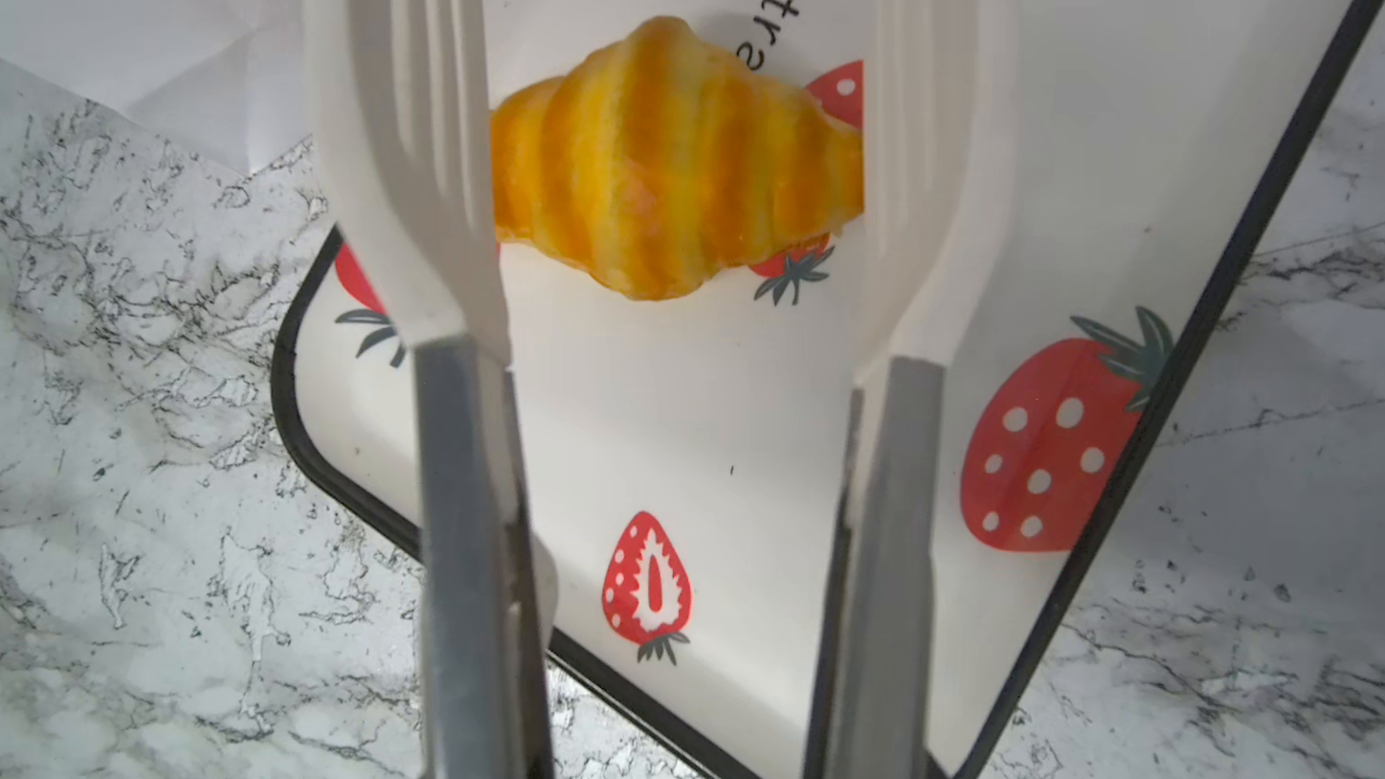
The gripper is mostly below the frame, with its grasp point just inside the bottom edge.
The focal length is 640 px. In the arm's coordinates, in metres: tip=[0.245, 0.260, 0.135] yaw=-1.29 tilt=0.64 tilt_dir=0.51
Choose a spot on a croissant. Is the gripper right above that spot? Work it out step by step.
Croissant: pixel (670, 164)
Spot straight below the gripper: (773, 593)
Gap right in the picture ~ -0.025 m
Gap up in the picture ~ 0.116 m
Picture right, in the arm's axes = (cos(yaw), sin(yaw)) = (cos(-1.29), sin(-1.29)) = (0.277, -0.961)
Picture up, in the arm's axes = (-sin(yaw), cos(yaw)) = (0.961, 0.277)
Move = gap right * picture right + gap up * picture up = -0.025 * (0.277, -0.961) + 0.116 * (0.961, 0.277) = (0.105, 0.056) m
Target = tip + move = (0.245, 0.260) + (0.105, 0.056) = (0.350, 0.316) m
Distance to move = sqrt(0.105**2 + 0.056**2) = 0.119 m
Lined up (within 0.02 m)? 0.119 >= 0.02, so no
